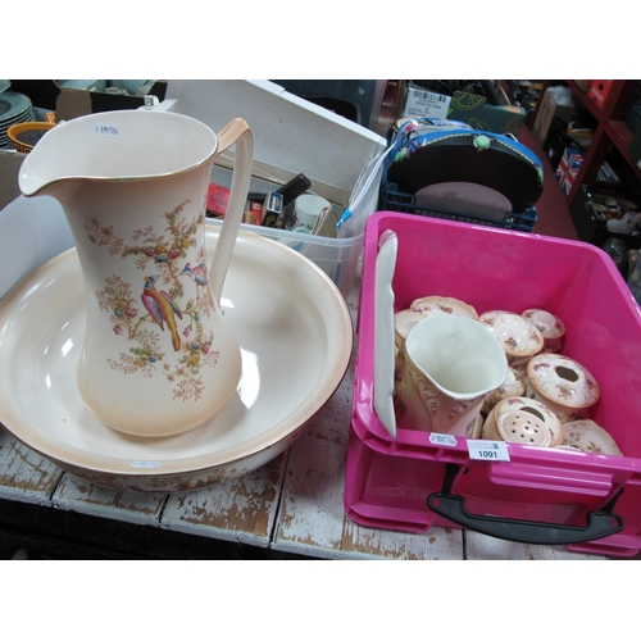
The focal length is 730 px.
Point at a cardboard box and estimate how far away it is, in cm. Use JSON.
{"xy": [466, 109], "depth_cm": 143.9}
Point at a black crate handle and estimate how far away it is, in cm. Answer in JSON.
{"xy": [522, 527], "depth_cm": 67.9}
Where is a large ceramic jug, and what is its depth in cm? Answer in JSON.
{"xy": [148, 262], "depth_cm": 62.2}
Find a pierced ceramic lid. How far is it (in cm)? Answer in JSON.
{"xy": [563, 381], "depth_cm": 86.6}
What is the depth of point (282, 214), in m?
1.031
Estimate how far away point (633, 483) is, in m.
0.678
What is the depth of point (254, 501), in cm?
75.9
